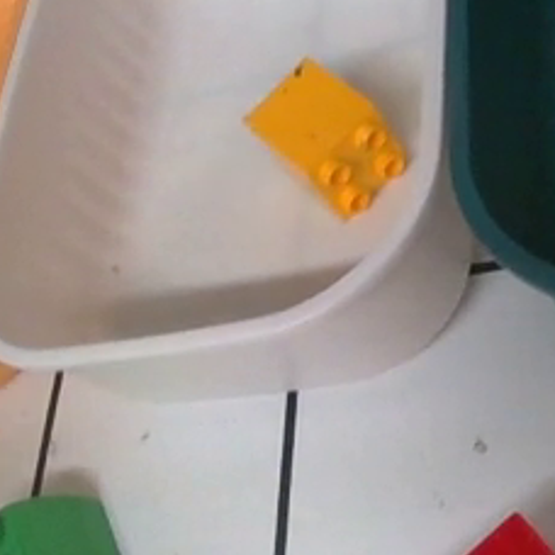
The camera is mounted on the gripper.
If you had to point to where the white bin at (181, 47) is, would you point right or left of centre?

left

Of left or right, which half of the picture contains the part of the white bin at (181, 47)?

left

